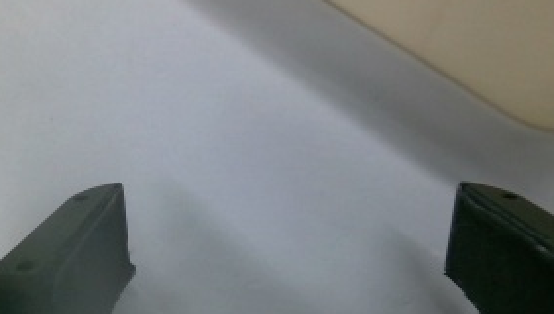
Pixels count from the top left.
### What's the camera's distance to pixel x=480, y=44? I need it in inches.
5.1 inches.

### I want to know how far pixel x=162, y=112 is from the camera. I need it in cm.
13.4 centimetres.

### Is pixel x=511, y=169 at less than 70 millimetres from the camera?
No.

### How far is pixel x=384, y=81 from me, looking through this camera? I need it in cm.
14.4 centimetres.

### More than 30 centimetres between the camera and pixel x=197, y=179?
No.

